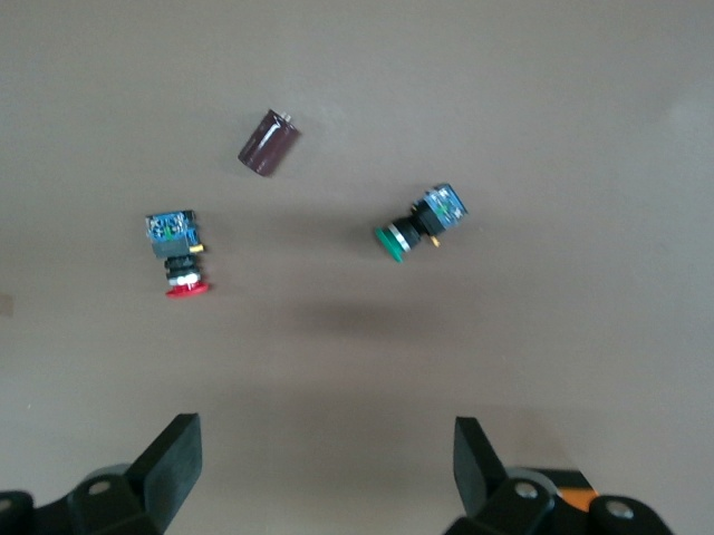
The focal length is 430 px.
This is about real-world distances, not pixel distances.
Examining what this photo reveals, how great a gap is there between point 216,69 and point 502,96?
0.827ft

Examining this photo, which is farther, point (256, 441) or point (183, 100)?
point (256, 441)

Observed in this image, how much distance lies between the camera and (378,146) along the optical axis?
0.39 meters

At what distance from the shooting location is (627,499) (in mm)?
99

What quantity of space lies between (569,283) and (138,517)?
16.43 inches

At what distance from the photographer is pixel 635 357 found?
17.31 inches

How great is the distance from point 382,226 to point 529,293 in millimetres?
160

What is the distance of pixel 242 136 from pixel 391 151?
5.30 inches

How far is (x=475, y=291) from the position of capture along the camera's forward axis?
1.388 ft

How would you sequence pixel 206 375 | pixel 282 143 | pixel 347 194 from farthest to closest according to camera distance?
1. pixel 206 375
2. pixel 347 194
3. pixel 282 143

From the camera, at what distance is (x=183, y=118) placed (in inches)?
15.15

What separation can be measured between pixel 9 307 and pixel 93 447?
172 mm

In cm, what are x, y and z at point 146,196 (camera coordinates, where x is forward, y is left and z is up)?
(40.2, 20.0, 6.8)

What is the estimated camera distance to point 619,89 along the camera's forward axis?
0.38m

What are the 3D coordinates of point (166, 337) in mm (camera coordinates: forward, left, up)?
(435, 195, -69)

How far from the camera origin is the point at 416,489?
478 mm

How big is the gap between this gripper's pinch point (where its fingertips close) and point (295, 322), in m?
0.27

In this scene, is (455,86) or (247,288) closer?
(455,86)

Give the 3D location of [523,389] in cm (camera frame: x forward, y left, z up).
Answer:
(44.8, -17.1, -12.6)

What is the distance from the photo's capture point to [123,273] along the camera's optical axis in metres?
0.42

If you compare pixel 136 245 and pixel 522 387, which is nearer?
pixel 136 245

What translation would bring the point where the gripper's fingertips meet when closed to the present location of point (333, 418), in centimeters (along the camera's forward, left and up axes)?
(29.3, 1.8, -9.8)

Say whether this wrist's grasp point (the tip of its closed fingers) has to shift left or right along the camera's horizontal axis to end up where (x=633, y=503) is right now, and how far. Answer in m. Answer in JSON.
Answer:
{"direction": "right", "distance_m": 0.073}

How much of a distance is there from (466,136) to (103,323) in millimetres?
398

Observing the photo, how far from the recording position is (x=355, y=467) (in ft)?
1.54

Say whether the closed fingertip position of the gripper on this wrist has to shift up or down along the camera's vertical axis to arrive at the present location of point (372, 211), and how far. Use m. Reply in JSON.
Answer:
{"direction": "up", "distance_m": 0.114}

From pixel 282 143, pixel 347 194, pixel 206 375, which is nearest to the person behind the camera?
pixel 282 143
